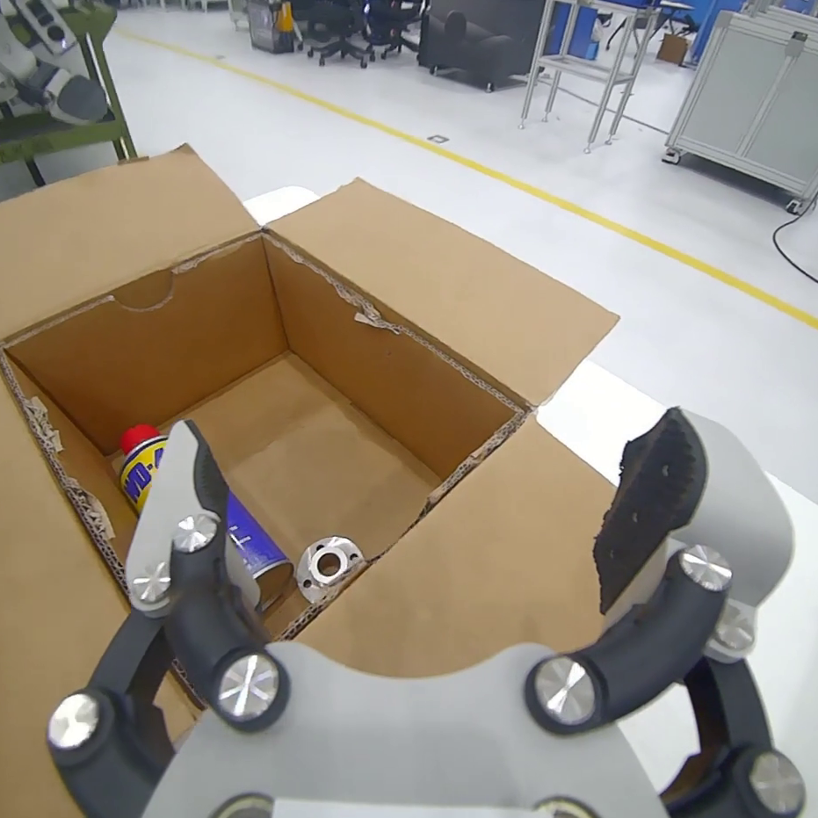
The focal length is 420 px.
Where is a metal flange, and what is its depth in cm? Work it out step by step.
Position in the image: (327, 567)
Edges: (300, 590), (349, 539)
Apparent size = √((349 - 300)² + (590 - 539)²) = 71 px
Real size ≈ 5.3 cm
Distance = focal length × real size / apparent size = 420 × 5.3 / 71 = 31.4 cm
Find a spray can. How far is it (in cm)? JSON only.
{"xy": [141, 470], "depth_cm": 31.9}
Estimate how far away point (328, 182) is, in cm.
223.9
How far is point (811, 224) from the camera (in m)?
2.410
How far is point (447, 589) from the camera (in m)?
0.199
